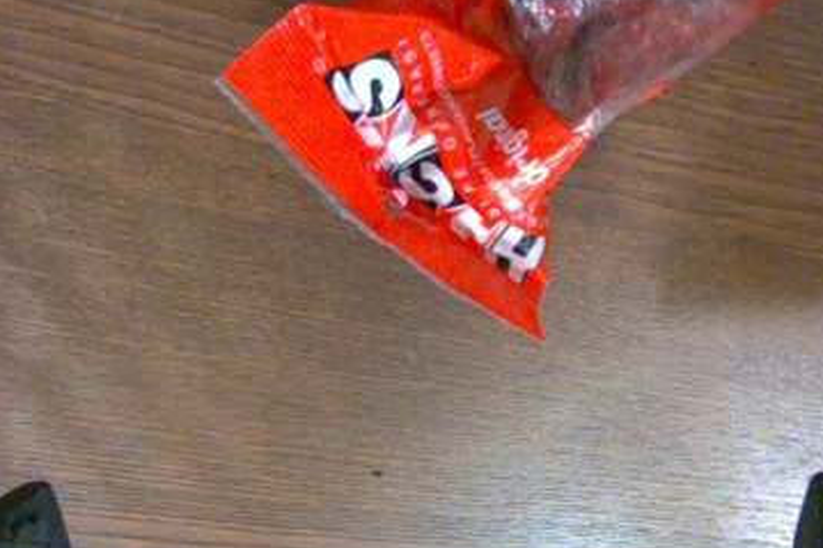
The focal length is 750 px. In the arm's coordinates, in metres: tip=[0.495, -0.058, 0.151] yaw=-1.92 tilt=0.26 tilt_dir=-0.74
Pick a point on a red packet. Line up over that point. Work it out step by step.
Red packet: at (494, 72)
Where the gripper would land: (388, 255)
Offset right in the picture: about 0.029 m
Offset up in the picture: about 0.058 m
Picture right, in the arm's axes = (cos(yaw), sin(yaw)) = (cos(-1.92), sin(-1.92)) = (-0.342, -0.940)
Picture up, in the arm's axes = (-sin(yaw), cos(yaw)) = (0.940, -0.342)
Move = offset right * picture right + offset up * picture up = 0.029 * (-0.342, -0.940) + 0.058 * (0.940, -0.342) = (0.045, -0.047) m
New position = tip + move = (0.495, -0.058) + (0.045, -0.047) = (0.540, -0.105) m
Length of the move = sqrt(0.045^2 + (-0.047)^2) = 0.065 m
Lined up before moving (within 0.02 m)? 0.065 >= 0.02, so no
